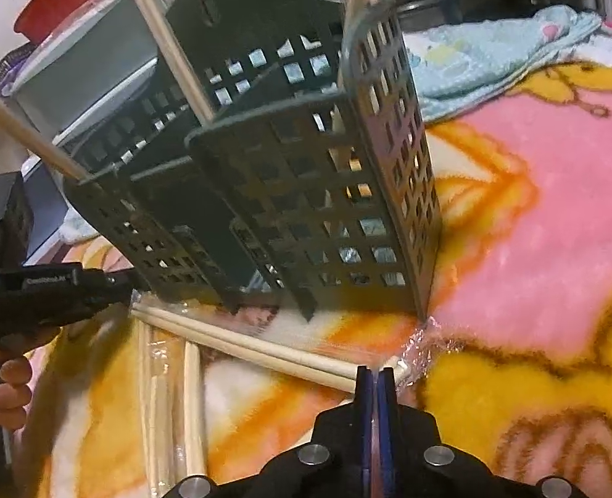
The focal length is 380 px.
(1) is the surface at column 549, row 47 nearer to camera compared to the surface at column 240, row 142
Return JSON.
Solution: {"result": false}
(2) From the camera's point of view, which is nearer: the surface at column 306, row 188 or the surface at column 199, row 390? Return JSON.
Solution: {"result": "surface at column 306, row 188"}
(3) I'd like the distance from the camera to the surface at column 182, row 381. (in cm) A rough figure will do. Return JSON.
Solution: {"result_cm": 19}
(4) Compare the surface at column 193, row 351 with the surface at column 321, row 39: which one is closer to the camera? Return JSON.
Solution: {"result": "surface at column 321, row 39"}
